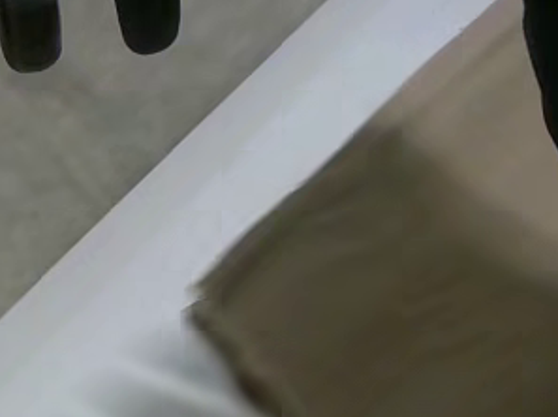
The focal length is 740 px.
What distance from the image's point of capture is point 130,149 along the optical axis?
57.2 centimetres

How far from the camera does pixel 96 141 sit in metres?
0.558

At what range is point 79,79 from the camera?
55.4cm

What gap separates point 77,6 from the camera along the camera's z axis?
0.556m

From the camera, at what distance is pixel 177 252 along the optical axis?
372mm

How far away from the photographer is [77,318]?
0.382 meters

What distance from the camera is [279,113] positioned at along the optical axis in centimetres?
47.7

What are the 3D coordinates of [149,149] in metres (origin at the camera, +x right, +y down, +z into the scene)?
(-0.102, -0.046, 0.580)

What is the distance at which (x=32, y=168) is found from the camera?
53.0 cm

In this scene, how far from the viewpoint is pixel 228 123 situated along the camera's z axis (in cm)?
54.3
